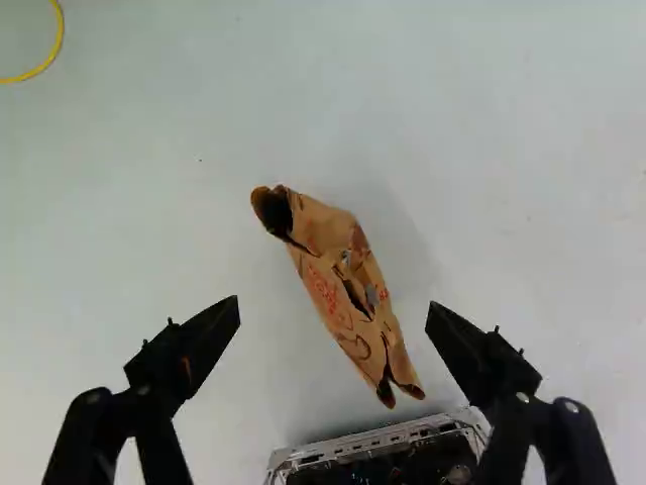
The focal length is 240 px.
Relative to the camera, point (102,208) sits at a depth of 0.691 m.
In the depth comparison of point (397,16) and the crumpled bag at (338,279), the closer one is the crumpled bag at (338,279).
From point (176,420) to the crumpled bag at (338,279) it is 0.792 m.
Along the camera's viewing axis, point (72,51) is 0.655 m out.
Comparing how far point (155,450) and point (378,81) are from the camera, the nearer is point (155,450).
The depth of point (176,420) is 0.738 m.
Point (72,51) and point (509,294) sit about 1.416 m from each other.
